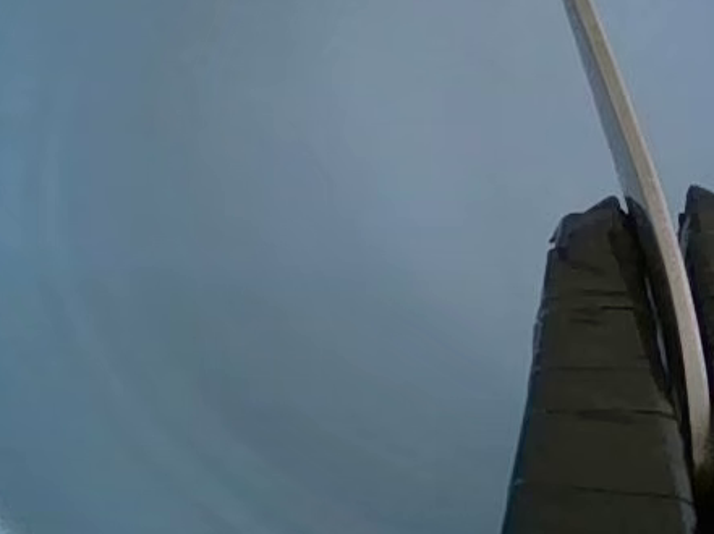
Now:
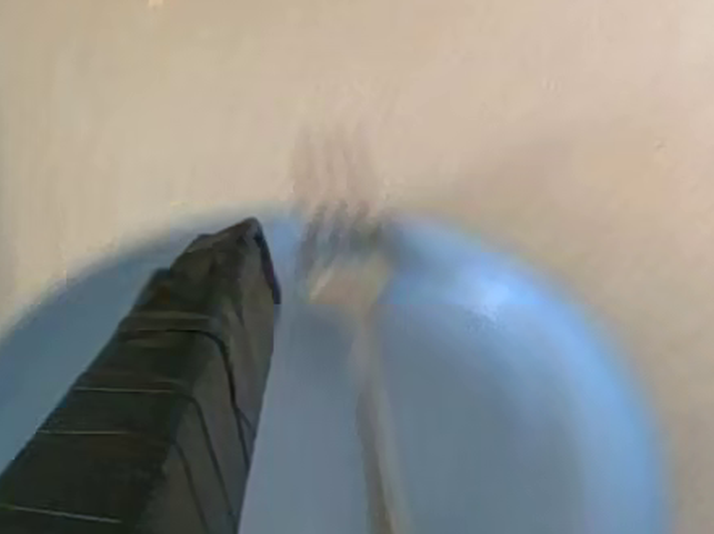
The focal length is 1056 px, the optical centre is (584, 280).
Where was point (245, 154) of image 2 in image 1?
out of view
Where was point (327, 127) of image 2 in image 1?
out of view
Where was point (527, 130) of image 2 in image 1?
out of view
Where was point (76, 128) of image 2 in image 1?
out of view
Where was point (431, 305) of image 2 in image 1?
out of view
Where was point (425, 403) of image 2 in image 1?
out of view
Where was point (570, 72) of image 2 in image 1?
out of view
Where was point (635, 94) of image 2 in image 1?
out of view
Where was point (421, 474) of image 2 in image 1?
out of view
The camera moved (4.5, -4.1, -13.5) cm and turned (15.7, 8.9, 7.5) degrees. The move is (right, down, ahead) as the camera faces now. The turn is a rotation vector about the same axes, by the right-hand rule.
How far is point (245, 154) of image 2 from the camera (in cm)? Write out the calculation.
In image 1: out of view, so can't triangulate
Depth ~ 41.2 cm
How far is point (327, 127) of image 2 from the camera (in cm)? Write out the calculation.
In image 1: out of view, so can't triangulate
Depth ~ 43.3 cm
